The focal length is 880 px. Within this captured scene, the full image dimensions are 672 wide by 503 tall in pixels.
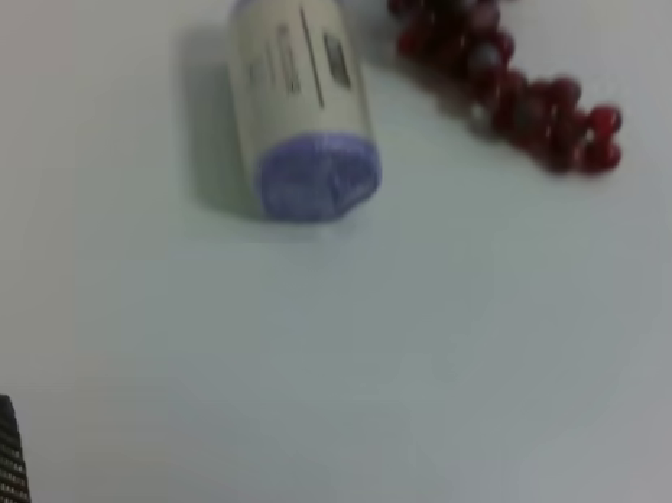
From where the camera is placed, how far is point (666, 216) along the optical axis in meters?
0.461

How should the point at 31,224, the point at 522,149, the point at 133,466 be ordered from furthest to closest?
the point at 522,149 → the point at 31,224 → the point at 133,466

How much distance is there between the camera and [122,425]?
14.66 inches

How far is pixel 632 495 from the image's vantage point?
380 millimetres

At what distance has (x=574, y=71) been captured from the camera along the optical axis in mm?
510

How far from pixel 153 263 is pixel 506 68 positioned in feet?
0.696

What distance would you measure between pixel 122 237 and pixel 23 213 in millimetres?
47

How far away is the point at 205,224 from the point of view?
427 mm

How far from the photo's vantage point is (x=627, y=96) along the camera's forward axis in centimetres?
50.4

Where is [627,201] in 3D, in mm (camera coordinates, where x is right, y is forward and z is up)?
(154, 463, 26)

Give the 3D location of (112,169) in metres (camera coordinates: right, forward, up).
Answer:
(-0.110, 0.438, 0.040)

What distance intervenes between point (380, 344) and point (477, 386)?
0.048 metres

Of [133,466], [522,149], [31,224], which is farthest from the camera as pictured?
[522,149]

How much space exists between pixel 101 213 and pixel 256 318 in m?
0.092

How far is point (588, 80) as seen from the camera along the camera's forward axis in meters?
0.507

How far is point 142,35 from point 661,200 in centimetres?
29.4

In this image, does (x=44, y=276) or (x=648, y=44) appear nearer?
(x=44, y=276)

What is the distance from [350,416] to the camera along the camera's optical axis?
385 mm

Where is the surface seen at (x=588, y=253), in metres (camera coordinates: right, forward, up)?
(0.128, 0.444, -0.001)

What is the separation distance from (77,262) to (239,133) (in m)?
0.096

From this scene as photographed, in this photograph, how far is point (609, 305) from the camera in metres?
0.429

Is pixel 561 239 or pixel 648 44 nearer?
pixel 561 239
